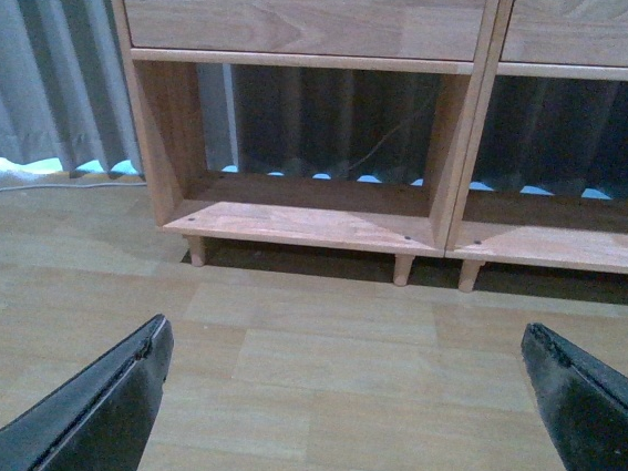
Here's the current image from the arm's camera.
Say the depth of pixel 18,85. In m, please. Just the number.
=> 1.240
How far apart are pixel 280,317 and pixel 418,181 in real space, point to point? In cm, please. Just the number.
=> 55.0
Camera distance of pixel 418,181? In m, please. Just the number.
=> 1.176
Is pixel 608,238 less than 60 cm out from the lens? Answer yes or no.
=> no
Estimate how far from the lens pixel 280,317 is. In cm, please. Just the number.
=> 87.1
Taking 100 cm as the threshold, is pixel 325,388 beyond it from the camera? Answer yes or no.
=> no
